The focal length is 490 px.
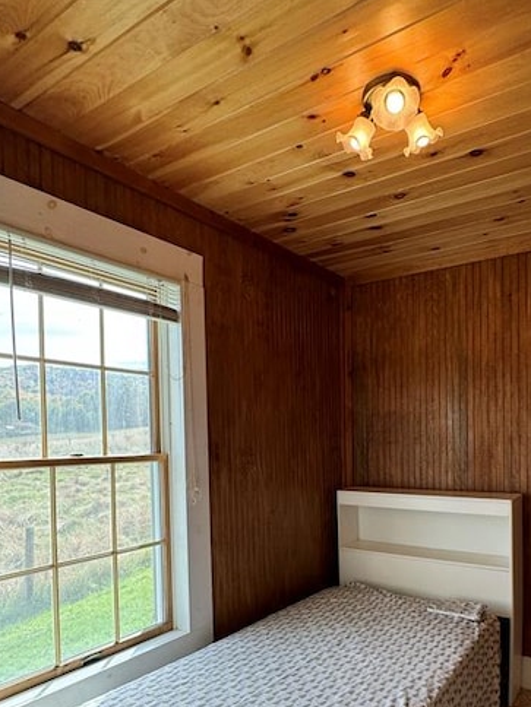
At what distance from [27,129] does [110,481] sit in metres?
1.25

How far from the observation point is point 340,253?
2.98m

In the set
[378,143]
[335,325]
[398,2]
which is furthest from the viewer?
[335,325]

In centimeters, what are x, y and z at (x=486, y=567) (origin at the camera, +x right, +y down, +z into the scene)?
(116, 113, 232)

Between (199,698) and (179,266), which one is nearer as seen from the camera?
(199,698)

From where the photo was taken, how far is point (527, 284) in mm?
2732

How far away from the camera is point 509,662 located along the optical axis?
213 cm

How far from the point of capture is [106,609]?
1860 mm

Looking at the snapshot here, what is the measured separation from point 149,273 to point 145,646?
1.54m

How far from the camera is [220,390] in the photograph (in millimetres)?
2408

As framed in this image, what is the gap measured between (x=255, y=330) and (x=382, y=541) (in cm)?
158

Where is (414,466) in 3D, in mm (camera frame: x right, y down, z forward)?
(953, 734, 2966)

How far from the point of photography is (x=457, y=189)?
2.19 meters

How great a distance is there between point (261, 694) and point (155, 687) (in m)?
0.39

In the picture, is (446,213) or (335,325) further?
(335,325)

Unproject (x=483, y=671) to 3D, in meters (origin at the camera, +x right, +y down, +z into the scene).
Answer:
(0.95, 1.38, 1.83)

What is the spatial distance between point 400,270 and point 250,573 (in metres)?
2.02

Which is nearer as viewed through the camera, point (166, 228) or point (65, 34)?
point (65, 34)

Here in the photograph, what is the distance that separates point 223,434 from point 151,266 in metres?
0.80

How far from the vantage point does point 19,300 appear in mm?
1835

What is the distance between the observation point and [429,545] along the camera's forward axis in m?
2.79

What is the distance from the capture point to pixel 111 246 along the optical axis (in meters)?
2.06

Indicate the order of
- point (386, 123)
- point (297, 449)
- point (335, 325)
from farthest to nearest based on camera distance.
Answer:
point (335, 325)
point (297, 449)
point (386, 123)
